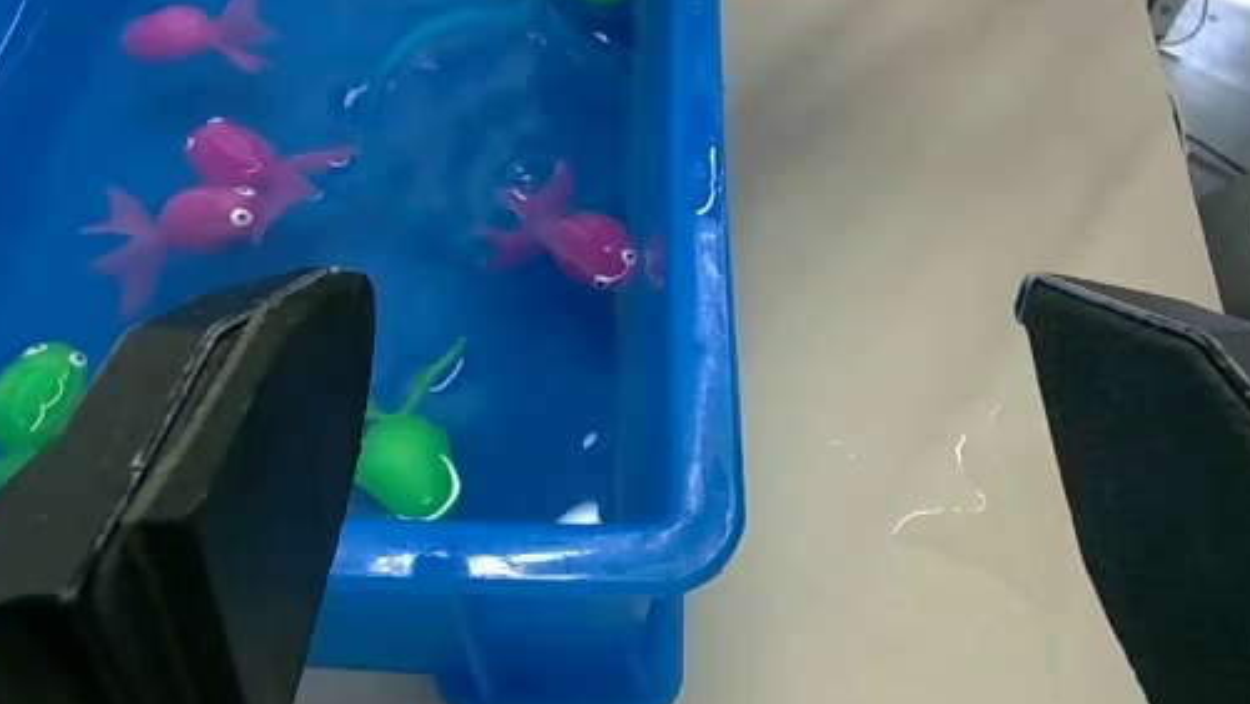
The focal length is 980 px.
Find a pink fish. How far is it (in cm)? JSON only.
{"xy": [165, 36], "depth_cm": 25.9}
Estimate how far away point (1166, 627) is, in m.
0.07
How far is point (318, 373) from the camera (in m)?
0.08
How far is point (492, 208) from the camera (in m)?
0.25
